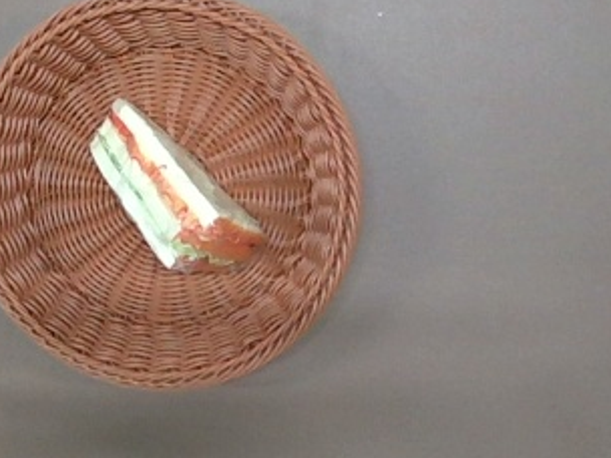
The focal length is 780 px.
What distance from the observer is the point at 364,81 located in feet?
2.001

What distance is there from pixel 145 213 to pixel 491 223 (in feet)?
0.906

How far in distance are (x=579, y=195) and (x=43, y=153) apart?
42.1 cm

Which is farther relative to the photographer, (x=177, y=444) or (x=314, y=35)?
(x=177, y=444)

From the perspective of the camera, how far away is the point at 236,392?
63.9cm

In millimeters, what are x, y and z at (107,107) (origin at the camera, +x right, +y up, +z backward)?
(-153, 93, -596)

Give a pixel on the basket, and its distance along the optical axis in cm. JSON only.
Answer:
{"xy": [31, 250], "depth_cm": 60.0}

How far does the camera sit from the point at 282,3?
0.601 metres

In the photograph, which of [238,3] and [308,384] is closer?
[238,3]

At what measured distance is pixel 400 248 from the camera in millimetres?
627

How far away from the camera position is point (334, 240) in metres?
0.576

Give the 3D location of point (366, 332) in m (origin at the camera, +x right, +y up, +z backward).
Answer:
(0.049, -0.085, -0.635)

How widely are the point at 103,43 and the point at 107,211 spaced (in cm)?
12.8

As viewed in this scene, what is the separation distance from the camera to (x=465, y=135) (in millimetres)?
617

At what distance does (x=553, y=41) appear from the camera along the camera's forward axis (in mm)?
609

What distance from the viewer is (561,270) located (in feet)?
2.074

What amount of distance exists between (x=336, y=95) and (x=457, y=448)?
12.09 inches

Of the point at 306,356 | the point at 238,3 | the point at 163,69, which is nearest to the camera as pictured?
the point at 238,3
